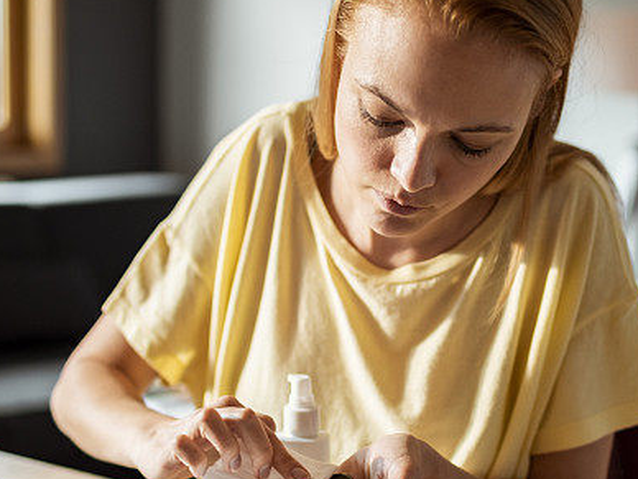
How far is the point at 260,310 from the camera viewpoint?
128cm

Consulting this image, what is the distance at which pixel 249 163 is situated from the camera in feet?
4.27

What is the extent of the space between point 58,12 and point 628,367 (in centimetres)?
358

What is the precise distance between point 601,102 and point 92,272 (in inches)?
67.1

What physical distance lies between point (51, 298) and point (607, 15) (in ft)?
5.99

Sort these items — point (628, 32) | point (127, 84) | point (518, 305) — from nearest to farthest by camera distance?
1. point (518, 305)
2. point (628, 32)
3. point (127, 84)

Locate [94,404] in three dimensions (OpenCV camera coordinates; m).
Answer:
(-0.22, 0.16, 1.19)

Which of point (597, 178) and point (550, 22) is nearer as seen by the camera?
point (550, 22)

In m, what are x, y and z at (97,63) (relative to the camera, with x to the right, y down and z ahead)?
(-0.83, -0.66, 4.61)

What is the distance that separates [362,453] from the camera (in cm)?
90

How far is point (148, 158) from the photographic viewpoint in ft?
16.1

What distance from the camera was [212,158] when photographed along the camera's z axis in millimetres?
1341

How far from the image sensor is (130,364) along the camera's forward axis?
1301 mm

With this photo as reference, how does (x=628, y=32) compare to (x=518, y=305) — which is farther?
(x=628, y=32)

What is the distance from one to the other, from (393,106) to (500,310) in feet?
0.95

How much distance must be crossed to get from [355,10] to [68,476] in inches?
21.7

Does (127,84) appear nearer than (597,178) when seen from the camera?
No

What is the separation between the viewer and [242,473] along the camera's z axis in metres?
0.87

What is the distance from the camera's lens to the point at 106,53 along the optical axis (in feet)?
15.2

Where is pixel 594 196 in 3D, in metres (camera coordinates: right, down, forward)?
(0.27, -0.04, 1.20)

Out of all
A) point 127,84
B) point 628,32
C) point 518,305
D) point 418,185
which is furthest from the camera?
point 127,84

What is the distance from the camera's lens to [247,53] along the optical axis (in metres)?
4.66

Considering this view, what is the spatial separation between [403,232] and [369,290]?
16cm
